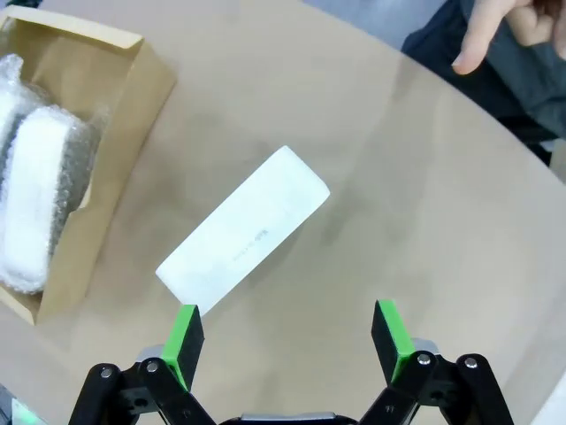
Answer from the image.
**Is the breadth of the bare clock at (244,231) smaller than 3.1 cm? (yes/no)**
No.

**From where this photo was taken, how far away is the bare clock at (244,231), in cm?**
21.3 cm.

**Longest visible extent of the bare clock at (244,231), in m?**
0.130 m.

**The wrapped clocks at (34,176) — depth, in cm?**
19.7 cm.

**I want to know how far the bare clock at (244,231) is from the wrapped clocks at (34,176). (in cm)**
17.4 cm.

